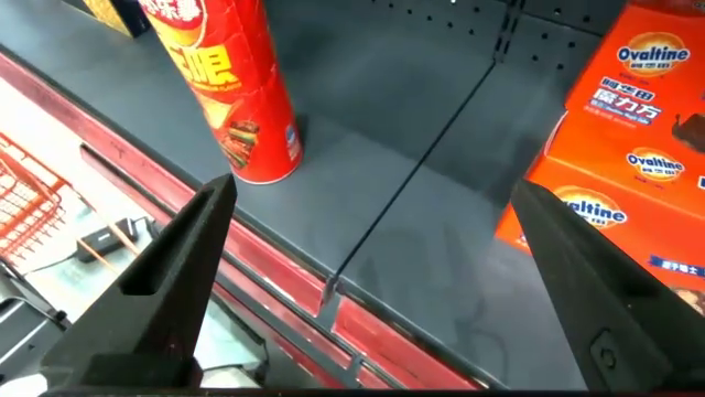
If I'm looking through this camera, how far away is point (x=555, y=29)? Approximately 33.2 centimetres
How far away does point (x=229, y=333) sit from the point where this was shot? Approximately 107.9 centimetres
Report the depth value at point (x=258, y=204). Approximately 31.3 centimetres
Give me the depth of point (x=210, y=17). Approximately 18.9 centimetres
i need the depth for point (x=441, y=76) Approximately 38.9 centimetres
Which one's nearer, point (x=570, y=303) or point (x=49, y=248)? Point (x=570, y=303)
Using depth, how far is point (x=49, y=248) from point (x=210, y=17)? Approximately 148.3 centimetres
